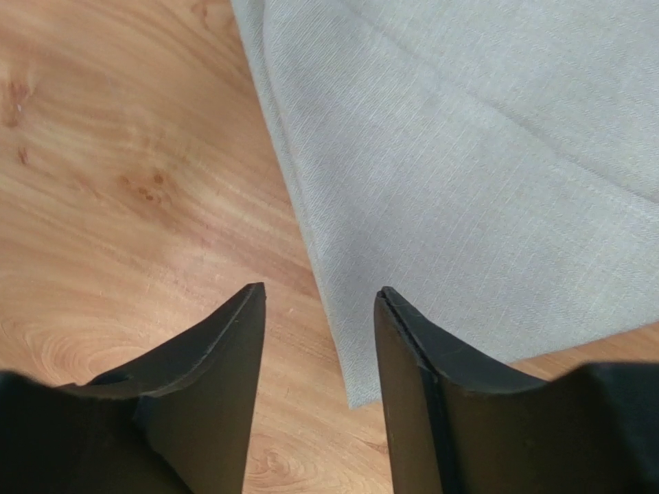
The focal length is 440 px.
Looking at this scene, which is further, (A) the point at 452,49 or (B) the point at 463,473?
(A) the point at 452,49

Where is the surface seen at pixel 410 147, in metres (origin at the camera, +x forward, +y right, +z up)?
(0.235, 0.043, 0.053)

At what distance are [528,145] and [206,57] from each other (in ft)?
0.581

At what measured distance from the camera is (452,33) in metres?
0.231

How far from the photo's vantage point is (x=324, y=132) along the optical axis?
0.236 m

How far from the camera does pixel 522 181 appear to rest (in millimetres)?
235

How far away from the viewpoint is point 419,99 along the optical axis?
0.233 m

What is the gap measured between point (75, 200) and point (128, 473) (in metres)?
0.228

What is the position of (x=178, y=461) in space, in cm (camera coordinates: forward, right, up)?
(6.3, -2.2, -3.1)

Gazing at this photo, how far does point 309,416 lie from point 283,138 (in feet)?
0.503

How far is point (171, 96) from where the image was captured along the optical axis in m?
0.237

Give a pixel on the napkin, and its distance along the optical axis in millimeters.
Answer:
(525, 155), 234 millimeters

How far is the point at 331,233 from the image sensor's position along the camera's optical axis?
0.783 feet

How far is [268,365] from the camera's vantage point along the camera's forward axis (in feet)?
0.801

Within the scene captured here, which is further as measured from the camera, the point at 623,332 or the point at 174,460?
the point at 623,332

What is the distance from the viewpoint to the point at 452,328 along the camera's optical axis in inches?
9.45

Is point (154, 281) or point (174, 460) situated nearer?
point (174, 460)
